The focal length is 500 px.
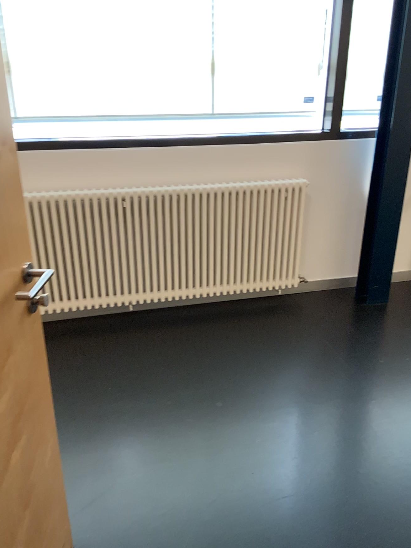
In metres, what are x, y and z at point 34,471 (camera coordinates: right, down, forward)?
(-0.47, 0.54, 1.40)

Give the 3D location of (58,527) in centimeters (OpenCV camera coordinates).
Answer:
(-46, 79, 159)

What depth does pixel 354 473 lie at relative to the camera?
2.02 meters

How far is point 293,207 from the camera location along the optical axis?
3215mm

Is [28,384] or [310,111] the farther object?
[310,111]

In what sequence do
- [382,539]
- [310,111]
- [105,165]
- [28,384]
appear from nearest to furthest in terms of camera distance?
[28,384], [382,539], [105,165], [310,111]

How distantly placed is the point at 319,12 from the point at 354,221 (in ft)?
4.46

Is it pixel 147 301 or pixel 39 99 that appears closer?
pixel 39 99

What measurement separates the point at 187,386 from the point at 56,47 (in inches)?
78.1

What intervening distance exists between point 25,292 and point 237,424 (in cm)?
135

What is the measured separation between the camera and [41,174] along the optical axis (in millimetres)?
2860

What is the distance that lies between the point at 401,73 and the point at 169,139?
1388 mm

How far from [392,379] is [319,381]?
384 mm

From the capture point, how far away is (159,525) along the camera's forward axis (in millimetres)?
1807

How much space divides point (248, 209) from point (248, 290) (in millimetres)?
563

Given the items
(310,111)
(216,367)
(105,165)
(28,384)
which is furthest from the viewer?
(310,111)

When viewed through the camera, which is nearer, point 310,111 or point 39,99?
point 39,99

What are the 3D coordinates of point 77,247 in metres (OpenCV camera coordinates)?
(-0.77, -0.16, 3.01)

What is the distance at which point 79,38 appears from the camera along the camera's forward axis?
2.77 meters

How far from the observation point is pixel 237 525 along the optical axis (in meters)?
1.81

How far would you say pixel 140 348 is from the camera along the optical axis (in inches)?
114

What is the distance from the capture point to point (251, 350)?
9.45 ft

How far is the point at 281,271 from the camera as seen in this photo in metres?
3.38
